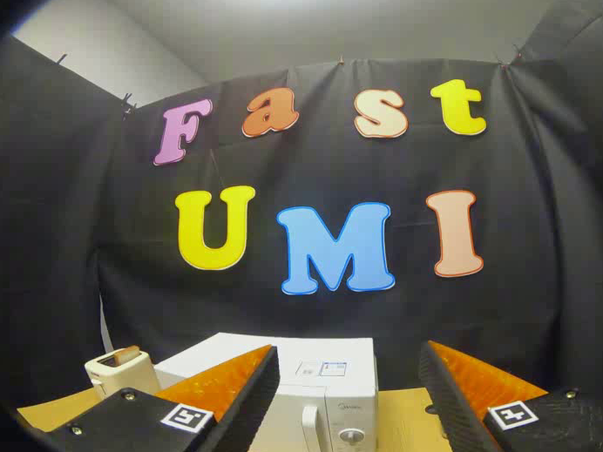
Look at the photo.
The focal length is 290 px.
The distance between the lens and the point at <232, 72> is 221.1 cm.
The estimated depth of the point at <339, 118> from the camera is 88.2 cm.
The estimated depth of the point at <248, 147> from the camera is 94.9 cm.
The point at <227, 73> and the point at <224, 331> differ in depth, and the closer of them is the point at <224, 331>.
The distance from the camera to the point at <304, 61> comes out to 205.6 cm.
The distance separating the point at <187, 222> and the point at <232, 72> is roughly 203.9 cm.
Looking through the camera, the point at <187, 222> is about 95.3 cm away.
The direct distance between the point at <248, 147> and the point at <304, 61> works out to 171.0 cm.
